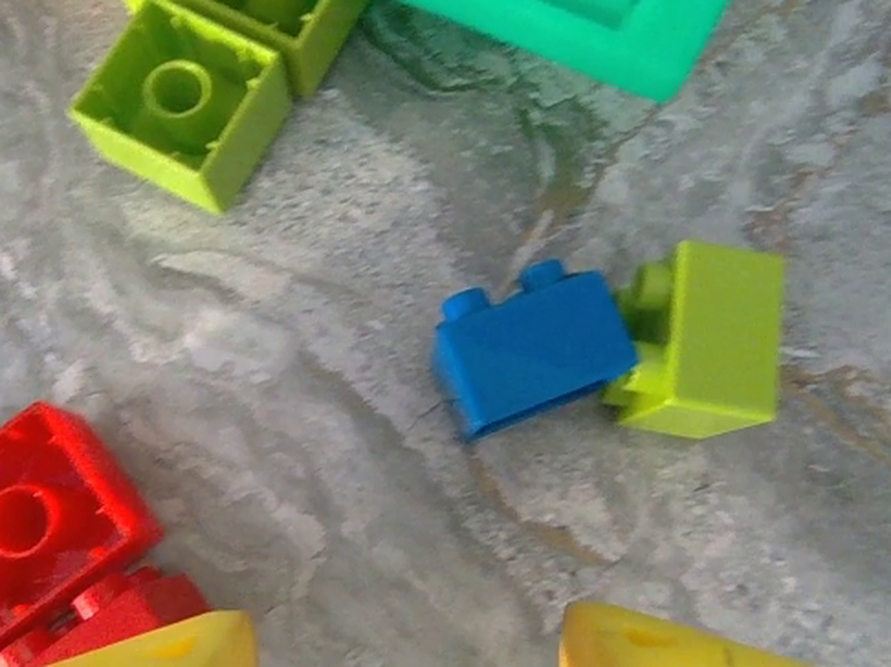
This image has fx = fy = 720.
To push the blue lego at column 512, row 360 away from the lime brick at column 186, row 105, which side of the blue lego at column 512, row 360 does my hand go on, right or left, from the camera's view?
1. left 2. right
1
Which way would you flick the lime brick at column 186, row 105, right or left from the camera's view, to widen its gap to the blue lego at column 512, row 360?
1. right 2. left
2
If fog creeps into the image from the bottom edge, which of the lime brick at column 186, row 105 or the blue lego at column 512, row 360 is swallowed first?
1. the blue lego 2. the lime brick
1
